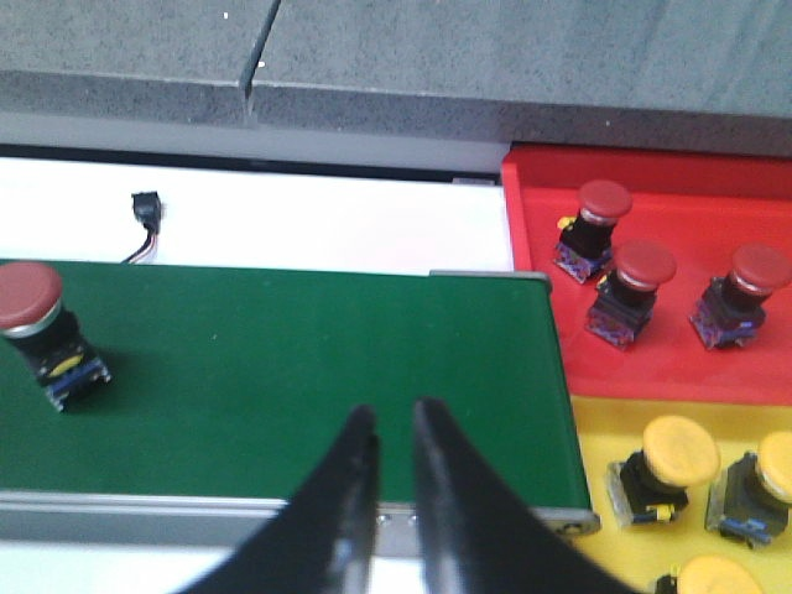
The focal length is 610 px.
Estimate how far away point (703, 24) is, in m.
0.57
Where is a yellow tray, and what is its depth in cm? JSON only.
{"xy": [639, 553], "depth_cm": 34.4}
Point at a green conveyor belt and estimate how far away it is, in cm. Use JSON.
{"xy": [240, 365], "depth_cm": 33.9}
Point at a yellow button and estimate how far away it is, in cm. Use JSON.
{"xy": [681, 451], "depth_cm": 30.5}
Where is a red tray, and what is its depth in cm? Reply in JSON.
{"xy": [705, 204], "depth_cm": 54.0}
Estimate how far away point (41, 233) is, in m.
0.49
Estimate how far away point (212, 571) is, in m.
0.06
